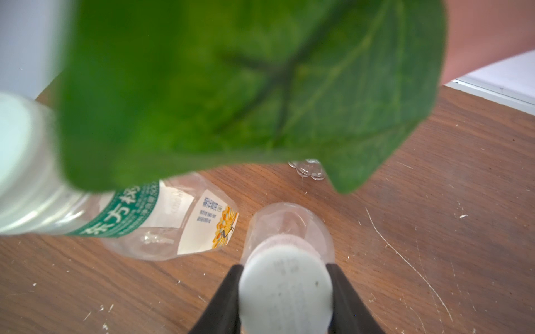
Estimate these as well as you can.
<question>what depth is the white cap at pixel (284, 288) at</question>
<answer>7.5 cm</answer>
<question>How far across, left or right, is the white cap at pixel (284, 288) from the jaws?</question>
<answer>0.3 cm to the right</answer>
